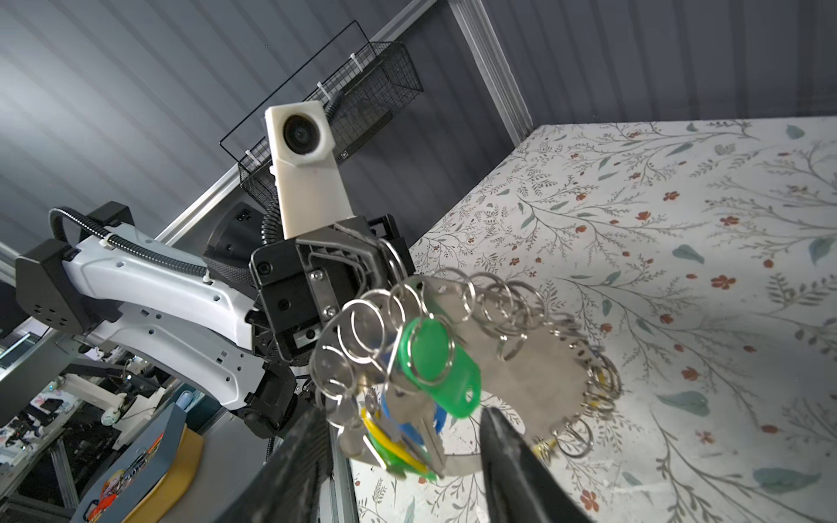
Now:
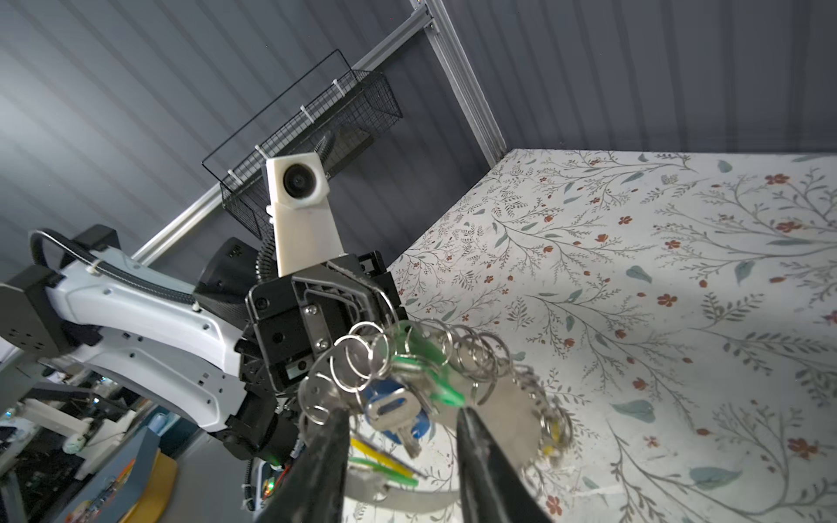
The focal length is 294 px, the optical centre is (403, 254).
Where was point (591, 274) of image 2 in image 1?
[631, 255]
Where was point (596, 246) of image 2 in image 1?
[636, 225]
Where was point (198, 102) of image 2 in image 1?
[215, 80]
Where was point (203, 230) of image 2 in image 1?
[223, 212]
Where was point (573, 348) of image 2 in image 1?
[610, 333]
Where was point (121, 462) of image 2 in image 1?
[152, 435]
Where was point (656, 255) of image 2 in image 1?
[709, 233]
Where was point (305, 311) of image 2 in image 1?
moved
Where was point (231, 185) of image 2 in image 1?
[249, 166]
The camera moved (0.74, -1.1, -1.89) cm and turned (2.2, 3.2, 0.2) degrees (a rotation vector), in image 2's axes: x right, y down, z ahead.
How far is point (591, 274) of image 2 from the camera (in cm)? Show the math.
Match in image 1: (631, 255)
Lens distortion: small
Without the rotation = (631, 255) rotated by (-2.2, -3.2, -0.2) degrees = (606, 265)
Shift in x = 606 − 591 = 15 px
Pixels from centre = 606 − 403 = 203 px
Depth = (focal length × move right − pixels from centre × move ahead) / shift = (294 × 0.74 − 203 × (-1.89)) / 15 = (217.56 − (-383.67)) / 15 = 601.23 / 15 = 40.1 cm
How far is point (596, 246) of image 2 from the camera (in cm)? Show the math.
Match in image 1: (636, 225)
Lens distortion: small
Without the rotation = (636, 225) rotated by (-2.2, -3.2, -0.2) degrees = (610, 237)
Shift in x = 610 − 596 = 14 px
Pixels from centre = 610 − 403 = 207 px
Depth = (focal length × move right − pixels from centre × move ahead) / shift = (294 × 0.74 − 207 × (-1.89)) / 14 = (217.56 − (-391.23)) / 14 = 608.79 / 14 = 43.5 cm
